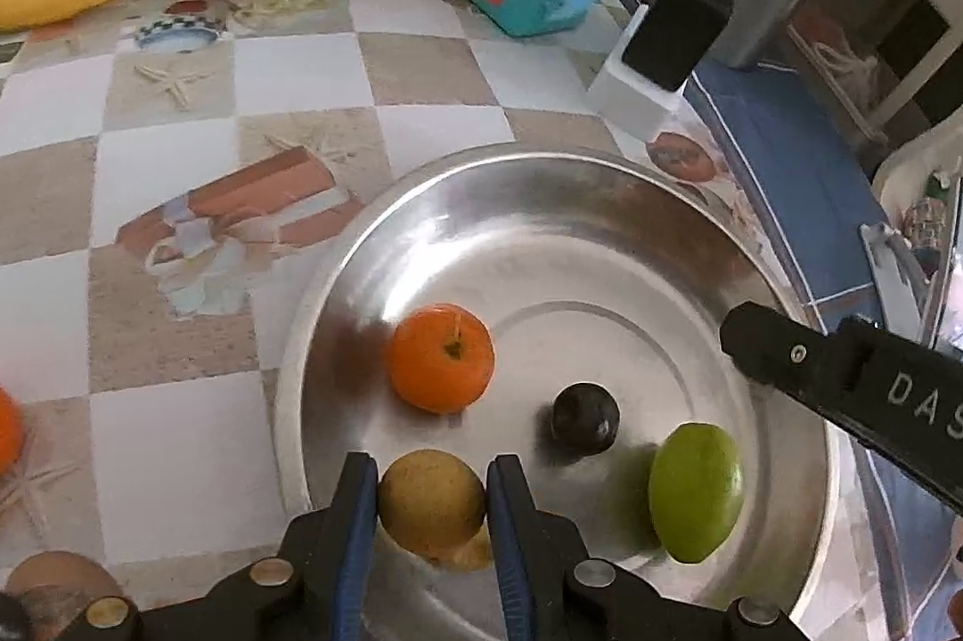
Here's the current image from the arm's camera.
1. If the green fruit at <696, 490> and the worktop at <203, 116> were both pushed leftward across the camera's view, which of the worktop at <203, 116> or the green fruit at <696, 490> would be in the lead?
the worktop
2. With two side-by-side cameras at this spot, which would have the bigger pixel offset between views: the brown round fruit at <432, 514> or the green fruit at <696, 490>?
the brown round fruit
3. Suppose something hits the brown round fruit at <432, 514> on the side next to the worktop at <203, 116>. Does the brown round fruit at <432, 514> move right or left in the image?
right
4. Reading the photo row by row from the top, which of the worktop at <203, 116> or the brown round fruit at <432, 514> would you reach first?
the worktop
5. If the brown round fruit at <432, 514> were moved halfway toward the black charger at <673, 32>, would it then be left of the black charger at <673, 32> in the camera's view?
yes
